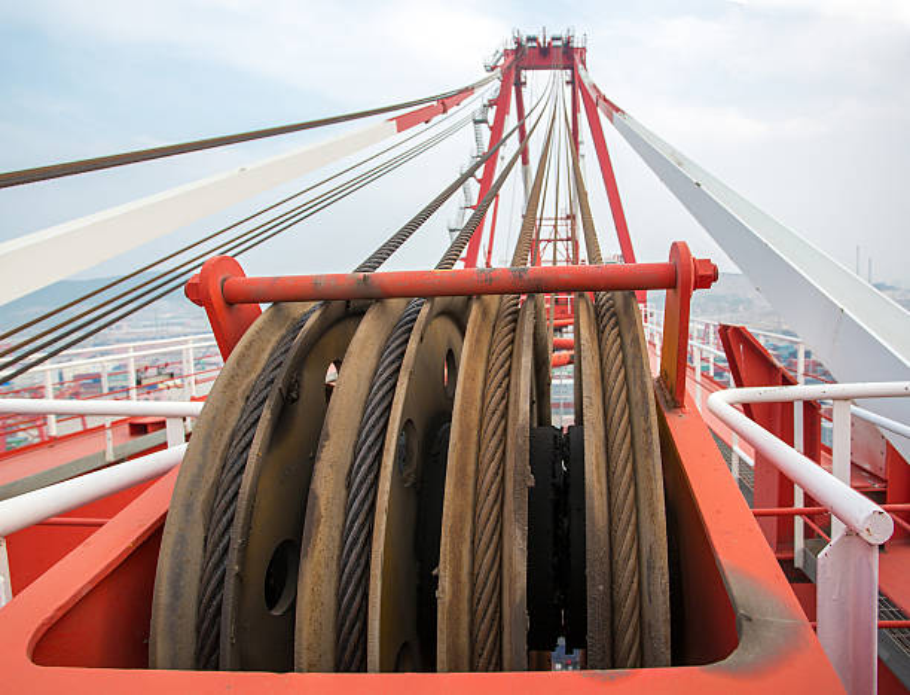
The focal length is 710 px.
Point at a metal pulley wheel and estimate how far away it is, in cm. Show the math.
Position in the image: (249, 496)
Edges: (201, 665), (299, 305)
Size in pixels = sqrt((299 - 201)^2 + (665 - 305)^2) = 373 px
True size: about 69.5 cm
Depth = focal length * true size / size in pixels = 710 * 69.5 / 373 = 132.3 cm
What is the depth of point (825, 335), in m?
1.964
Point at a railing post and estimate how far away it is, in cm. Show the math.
Position in the image: (802, 450)
Edges: (796, 566), (802, 343)
Size in pixels = sqrt((802 - 796)^2 + (566 - 343)^2) = 223 px
True size: about 91.7 cm
Depth = focal length * true size / size in pixels = 710 * 91.7 / 223 = 292.0 cm
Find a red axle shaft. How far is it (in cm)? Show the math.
Position in the image: (451, 282)
Edges: (223, 290), (710, 282)
Size in pixels = sqrt((710 - 223)^2 + (290 - 282)^2) = 487 px
True size: about 96.3 cm
Depth = focal length * true size / size in pixels = 710 * 96.3 / 487 = 140.4 cm
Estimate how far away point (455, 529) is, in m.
1.258
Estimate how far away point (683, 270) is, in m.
1.363
